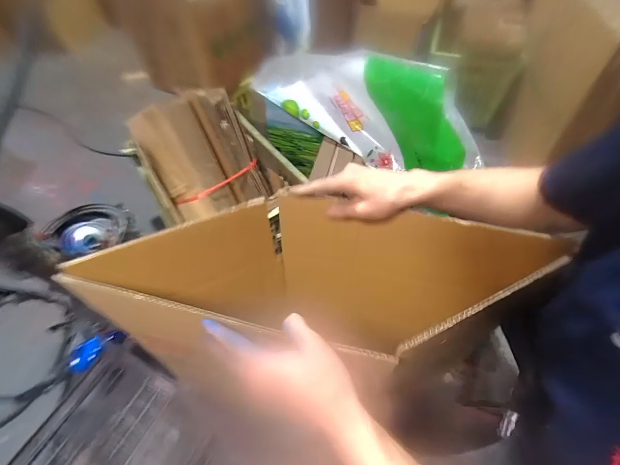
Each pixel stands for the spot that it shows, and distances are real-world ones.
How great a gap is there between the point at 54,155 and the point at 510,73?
1.73 metres

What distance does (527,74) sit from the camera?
1015mm

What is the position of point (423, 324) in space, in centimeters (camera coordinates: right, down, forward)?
(19.6, 15.9, 51.0)

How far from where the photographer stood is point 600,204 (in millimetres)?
324

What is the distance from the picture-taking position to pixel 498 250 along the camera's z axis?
44.9 centimetres

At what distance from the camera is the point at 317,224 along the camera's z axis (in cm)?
48.1

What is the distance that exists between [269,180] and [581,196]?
0.75m

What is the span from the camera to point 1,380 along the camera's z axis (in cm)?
74.8

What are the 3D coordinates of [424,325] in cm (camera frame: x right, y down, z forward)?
(19.7, 16.1, 50.9)

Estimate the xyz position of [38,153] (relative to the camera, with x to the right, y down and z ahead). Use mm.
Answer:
(-1051, -305, 1152)

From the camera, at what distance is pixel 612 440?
187 mm

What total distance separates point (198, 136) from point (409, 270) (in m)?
0.63

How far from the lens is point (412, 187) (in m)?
0.38

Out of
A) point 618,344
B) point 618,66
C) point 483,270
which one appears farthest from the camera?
point 618,66

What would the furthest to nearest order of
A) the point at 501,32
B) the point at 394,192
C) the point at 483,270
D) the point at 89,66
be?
the point at 89,66
the point at 501,32
the point at 483,270
the point at 394,192

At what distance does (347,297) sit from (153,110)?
0.62m

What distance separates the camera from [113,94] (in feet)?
5.14

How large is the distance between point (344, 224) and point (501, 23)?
976 mm

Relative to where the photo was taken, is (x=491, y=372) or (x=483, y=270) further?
(x=491, y=372)

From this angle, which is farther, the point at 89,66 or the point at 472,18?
the point at 89,66

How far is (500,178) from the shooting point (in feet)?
1.29

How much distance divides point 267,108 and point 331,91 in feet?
0.67

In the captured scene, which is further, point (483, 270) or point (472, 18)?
point (472, 18)
